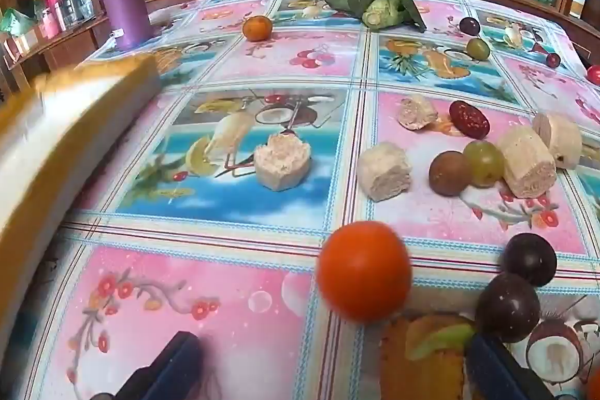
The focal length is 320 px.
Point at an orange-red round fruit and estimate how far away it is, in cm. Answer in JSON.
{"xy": [363, 271], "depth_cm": 9.9}
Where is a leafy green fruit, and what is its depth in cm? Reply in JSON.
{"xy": [383, 10], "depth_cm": 27.7}
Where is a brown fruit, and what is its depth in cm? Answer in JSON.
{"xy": [451, 173], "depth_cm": 14.1}
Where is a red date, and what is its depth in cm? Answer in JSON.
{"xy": [469, 119], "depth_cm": 17.6}
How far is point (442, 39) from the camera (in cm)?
29.9
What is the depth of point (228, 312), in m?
0.119
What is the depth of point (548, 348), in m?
0.107
